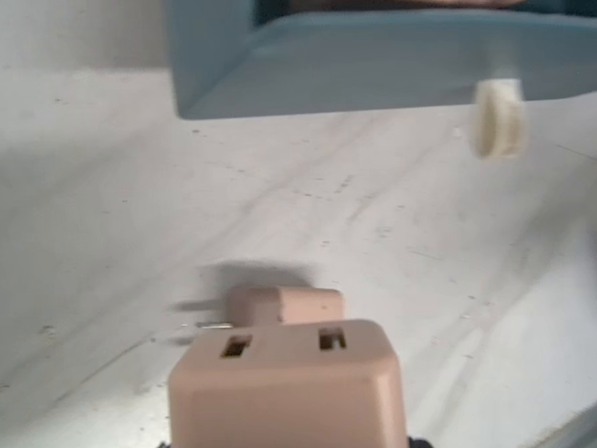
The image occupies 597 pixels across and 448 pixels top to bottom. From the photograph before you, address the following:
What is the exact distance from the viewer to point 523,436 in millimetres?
288

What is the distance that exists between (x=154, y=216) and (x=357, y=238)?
0.102 meters

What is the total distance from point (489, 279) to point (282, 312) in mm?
160

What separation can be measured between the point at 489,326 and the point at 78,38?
261 mm

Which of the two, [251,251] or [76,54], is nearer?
[76,54]

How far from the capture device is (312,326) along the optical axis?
8.5 cm

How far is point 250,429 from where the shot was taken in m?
0.069

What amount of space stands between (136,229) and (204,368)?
0.117 metres

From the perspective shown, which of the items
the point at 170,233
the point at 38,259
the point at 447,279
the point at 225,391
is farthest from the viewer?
the point at 447,279

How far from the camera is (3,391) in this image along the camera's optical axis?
152 millimetres

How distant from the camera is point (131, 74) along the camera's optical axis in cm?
17.7

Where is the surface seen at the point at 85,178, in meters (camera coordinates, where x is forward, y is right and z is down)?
(0.167, -0.081, -0.017)

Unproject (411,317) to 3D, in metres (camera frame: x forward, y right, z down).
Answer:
(0.247, 0.061, 0.047)

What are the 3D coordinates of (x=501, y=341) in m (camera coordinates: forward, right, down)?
(0.283, 0.124, 0.067)

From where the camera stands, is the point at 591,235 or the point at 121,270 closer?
the point at 121,270

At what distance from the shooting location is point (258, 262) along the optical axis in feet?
0.663

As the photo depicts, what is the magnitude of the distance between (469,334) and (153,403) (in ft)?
0.597

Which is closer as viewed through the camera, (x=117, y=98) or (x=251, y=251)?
(x=117, y=98)

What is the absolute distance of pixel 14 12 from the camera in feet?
0.517

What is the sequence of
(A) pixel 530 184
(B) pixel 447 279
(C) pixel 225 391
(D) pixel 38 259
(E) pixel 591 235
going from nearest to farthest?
(C) pixel 225 391 < (D) pixel 38 259 < (B) pixel 447 279 < (A) pixel 530 184 < (E) pixel 591 235

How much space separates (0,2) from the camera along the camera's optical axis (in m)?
0.155

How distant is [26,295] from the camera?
0.513 ft

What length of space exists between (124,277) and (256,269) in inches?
2.23
